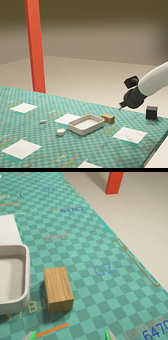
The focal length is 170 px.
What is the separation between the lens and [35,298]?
0.741 feet

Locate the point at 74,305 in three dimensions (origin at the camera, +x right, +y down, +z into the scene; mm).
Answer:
(-12, 64, 226)

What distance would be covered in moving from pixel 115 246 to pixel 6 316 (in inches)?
8.35

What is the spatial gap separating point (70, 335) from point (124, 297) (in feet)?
0.305

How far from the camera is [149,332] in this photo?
0.697 ft

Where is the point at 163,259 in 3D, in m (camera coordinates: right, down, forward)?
(0.693, 0.026, 1.524)

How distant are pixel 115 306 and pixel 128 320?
23 mm

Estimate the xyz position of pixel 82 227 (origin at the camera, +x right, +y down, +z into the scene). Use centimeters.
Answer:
(-0.2, -5.7, 35.5)

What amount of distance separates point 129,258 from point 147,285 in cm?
5.9

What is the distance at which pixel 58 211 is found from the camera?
15.20 inches

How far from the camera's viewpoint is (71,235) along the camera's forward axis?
33.2cm

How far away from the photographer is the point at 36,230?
328 mm

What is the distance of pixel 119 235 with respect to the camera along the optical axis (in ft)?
5.567

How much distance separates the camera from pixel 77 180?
2570mm

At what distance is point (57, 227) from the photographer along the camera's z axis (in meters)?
0.344

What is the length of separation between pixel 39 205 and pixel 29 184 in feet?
0.388

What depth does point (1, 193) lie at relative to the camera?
412 mm
